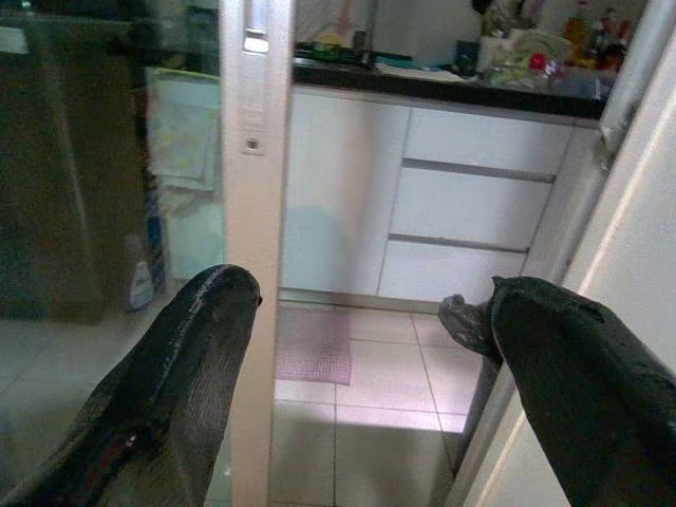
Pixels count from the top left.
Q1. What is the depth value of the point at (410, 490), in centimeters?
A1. 94.3 cm

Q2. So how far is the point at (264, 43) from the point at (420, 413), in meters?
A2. 1.015 m

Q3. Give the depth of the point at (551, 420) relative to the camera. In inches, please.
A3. 3.2 in

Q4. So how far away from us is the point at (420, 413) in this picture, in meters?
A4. 1.127 m

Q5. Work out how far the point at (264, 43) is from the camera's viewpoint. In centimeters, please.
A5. 36.3 cm

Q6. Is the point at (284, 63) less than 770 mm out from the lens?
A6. yes

